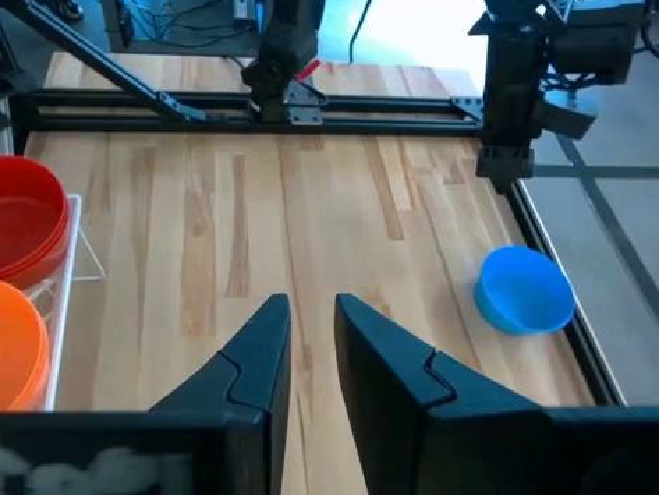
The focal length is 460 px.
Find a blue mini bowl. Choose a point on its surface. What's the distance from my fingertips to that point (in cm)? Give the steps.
Where the fingertips would meet: at (323, 319), depth ≈ 10.9 cm
Blue mini bowl: at (524, 290), depth ≈ 60.1 cm
Forward = object depth - fingertip depth = 60.1 - 10.9 = 49.2 cm
Right of the fingertips ≈ 31.5 cm
Down from the fingertips ≈ 4.6 cm
Straight-line distance = sqrt(forward^2 + right^2 + down^2) = sqrt(49.2^2 + 31.5^2 + 4.6^2) = 58.6 cm
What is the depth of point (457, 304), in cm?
59.6
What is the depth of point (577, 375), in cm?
55.9
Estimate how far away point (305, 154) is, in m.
0.712
